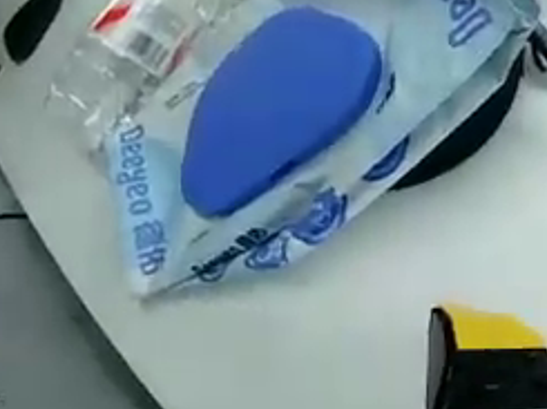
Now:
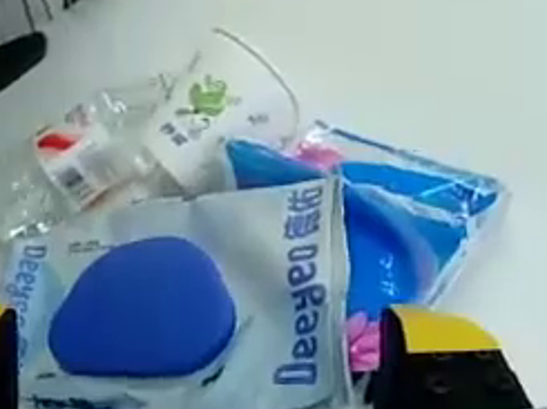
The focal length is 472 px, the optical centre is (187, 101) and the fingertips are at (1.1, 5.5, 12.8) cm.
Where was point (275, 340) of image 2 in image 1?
[429, 20]
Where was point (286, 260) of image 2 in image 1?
out of view
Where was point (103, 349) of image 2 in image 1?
[252, 163]
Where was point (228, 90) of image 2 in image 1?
out of view
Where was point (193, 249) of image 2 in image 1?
[297, 11]
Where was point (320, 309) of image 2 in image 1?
out of view
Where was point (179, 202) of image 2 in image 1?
out of view
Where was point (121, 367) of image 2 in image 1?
[281, 164]
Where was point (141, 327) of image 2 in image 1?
[284, 112]
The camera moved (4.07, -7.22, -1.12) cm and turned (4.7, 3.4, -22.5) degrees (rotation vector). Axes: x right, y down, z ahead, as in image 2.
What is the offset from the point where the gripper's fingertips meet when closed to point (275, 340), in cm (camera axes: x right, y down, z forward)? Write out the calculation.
Same point in image 1: (429, 20)
Lens distortion: too large to triangulate
Depth by eye: about 15.6 cm
Right of the camera: about 3.2 cm
Down from the camera: about 8.8 cm
From the fingertips = (right, down, depth) - fingertips = (3.2, 8.8, 15.6) - (1.1, 5.5, 12.8) = (2.1, 3.3, 2.8) cm
Between the fingers? no
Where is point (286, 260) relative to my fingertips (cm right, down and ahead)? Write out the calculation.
Same point in image 1: out of view, so can't triangulate
Depth by eye: about 17.2 cm
Right of the camera: about 3.8 cm
Down from the camera: about 6.1 cm
From the fingertips = (right, down, depth) - fingertips = (3.8, 6.1, 17.2) - (1.1, 5.5, 12.8) = (2.7, 0.6, 4.4) cm
Between the fingers? no
